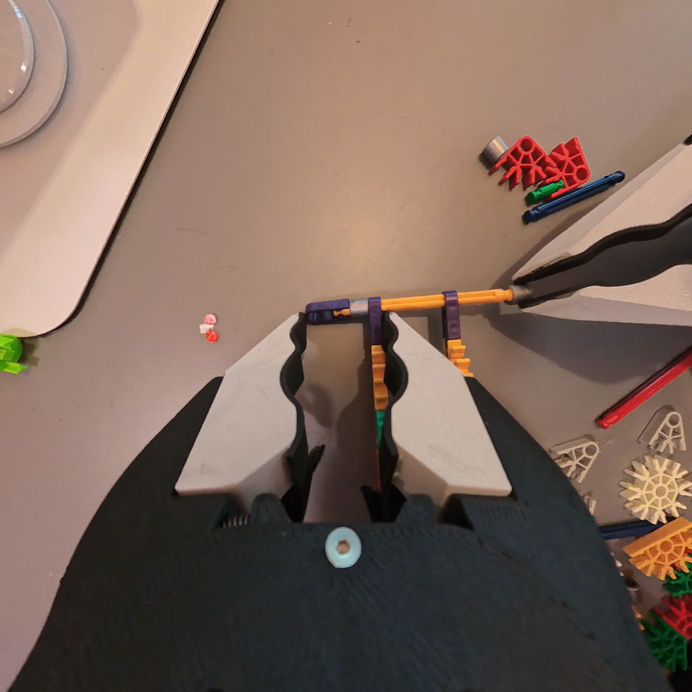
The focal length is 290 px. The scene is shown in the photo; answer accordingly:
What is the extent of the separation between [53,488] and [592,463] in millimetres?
290

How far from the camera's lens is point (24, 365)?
14.7cm

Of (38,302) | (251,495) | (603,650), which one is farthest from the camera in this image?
(38,302)

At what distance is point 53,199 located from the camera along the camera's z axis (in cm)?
14.0

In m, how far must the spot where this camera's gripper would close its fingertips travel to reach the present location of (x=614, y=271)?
0.148

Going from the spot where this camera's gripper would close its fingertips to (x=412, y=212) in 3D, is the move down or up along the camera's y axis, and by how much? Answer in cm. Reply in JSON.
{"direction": "up", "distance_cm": 5.5}

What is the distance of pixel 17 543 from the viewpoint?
0.500 feet

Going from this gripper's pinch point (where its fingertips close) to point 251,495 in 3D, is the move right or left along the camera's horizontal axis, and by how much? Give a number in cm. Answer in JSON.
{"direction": "left", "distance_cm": 2.1}

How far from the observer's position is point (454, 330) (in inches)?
5.46

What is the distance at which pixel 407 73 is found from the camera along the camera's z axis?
0.490 ft

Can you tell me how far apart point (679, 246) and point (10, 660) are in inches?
16.81

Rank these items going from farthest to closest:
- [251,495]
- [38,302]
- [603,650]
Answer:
[38,302], [251,495], [603,650]

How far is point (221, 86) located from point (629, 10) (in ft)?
0.712

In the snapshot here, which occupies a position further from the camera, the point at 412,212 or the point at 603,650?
the point at 412,212

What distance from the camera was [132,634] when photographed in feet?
0.132

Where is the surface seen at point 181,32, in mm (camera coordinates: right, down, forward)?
(-79, -150, 139)

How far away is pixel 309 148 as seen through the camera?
0.490 ft

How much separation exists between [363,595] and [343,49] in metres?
0.214

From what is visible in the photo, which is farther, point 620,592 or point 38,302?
point 38,302

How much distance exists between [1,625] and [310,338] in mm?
224

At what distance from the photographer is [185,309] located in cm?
15.1

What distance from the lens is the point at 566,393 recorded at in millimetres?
164

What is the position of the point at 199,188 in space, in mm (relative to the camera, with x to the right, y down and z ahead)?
(-74, -80, 147)

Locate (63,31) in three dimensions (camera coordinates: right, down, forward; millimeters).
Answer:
(-132, -147, 136)

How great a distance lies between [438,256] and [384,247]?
3.0 cm

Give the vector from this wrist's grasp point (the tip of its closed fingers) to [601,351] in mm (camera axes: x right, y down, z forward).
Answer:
(144, 19, 12)

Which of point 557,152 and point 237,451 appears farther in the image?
point 557,152
